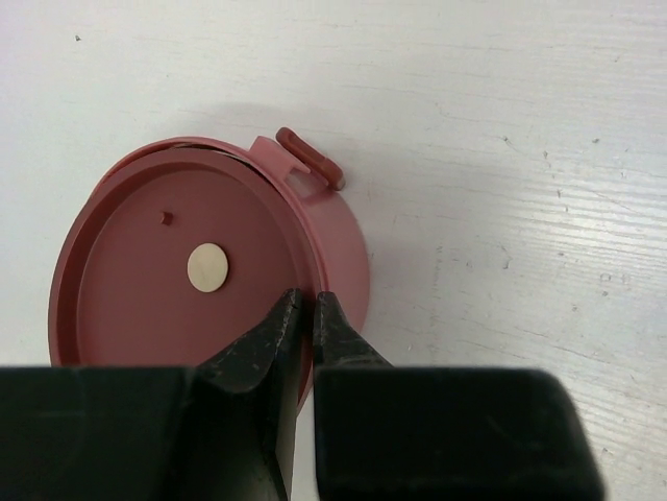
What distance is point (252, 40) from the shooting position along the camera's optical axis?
0.769 feet

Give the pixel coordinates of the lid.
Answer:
[137, 303]

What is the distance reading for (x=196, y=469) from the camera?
0.042m

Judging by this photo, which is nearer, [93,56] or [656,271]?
[656,271]

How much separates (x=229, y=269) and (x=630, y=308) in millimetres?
176

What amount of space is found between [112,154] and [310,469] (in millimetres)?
244

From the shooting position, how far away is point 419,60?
0.664 feet

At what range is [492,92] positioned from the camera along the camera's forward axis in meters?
0.192

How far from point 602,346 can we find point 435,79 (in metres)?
0.148

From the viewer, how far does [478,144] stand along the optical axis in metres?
0.196

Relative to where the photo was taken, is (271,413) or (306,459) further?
(306,459)

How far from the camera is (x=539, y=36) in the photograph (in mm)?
183

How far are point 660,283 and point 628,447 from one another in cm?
7.6

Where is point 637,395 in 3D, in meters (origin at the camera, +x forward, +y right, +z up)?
(0.181, 0.140, -0.063)

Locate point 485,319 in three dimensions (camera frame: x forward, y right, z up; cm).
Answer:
(20.2, 7.9, -3.2)

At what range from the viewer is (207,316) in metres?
0.178

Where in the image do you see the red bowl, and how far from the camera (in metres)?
(353,266), 0.204 metres

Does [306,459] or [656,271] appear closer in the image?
[656,271]

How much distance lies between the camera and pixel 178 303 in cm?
18.4
